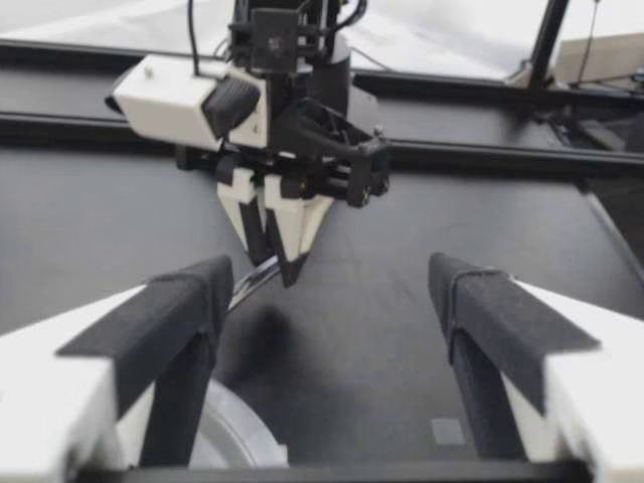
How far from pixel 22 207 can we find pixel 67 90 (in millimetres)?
206

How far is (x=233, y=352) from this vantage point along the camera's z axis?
16.63 inches

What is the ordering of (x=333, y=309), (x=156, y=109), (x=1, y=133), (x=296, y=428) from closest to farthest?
(x=156, y=109) < (x=296, y=428) < (x=333, y=309) < (x=1, y=133)

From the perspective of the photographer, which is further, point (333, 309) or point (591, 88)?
point (591, 88)

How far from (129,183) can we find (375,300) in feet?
0.789

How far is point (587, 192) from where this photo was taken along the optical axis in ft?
2.081

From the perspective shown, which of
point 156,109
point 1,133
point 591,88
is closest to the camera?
point 156,109

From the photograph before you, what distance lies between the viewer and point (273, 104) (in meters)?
0.345

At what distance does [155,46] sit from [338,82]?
1.017 feet

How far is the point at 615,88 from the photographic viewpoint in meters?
0.823

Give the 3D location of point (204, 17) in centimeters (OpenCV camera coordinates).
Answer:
(-18.2, -29.3, 85.2)

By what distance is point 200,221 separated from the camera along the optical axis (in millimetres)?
525

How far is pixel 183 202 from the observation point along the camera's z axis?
541 millimetres

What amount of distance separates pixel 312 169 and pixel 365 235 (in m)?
0.160

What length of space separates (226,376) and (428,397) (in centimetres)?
12.9

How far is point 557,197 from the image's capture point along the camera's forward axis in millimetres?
619

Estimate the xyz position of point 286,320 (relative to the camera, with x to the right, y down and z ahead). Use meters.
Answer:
(-0.039, 0.058, 0.451)

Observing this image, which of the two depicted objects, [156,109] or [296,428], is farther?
[296,428]

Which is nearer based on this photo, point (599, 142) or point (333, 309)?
point (333, 309)

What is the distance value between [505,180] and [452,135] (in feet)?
0.300

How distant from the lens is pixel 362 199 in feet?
1.219

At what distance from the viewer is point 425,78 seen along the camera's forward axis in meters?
0.758

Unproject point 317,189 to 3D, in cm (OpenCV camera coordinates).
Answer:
(-1.5, -2.9, 39.0)
